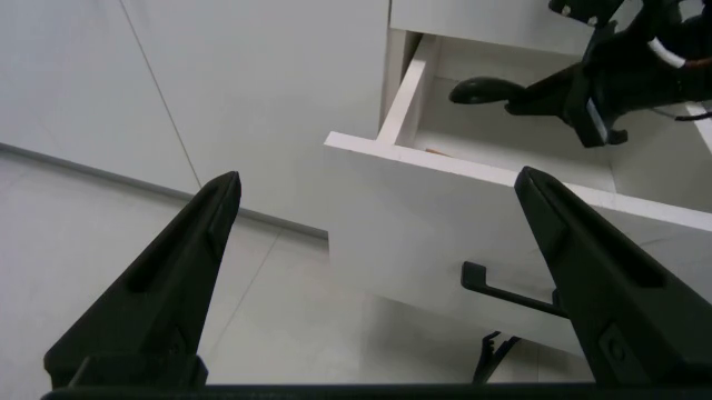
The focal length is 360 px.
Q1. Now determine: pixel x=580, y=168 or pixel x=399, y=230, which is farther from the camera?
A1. pixel x=580, y=168

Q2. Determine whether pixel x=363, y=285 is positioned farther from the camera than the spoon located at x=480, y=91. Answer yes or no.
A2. yes

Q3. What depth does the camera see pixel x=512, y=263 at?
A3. 320 millimetres

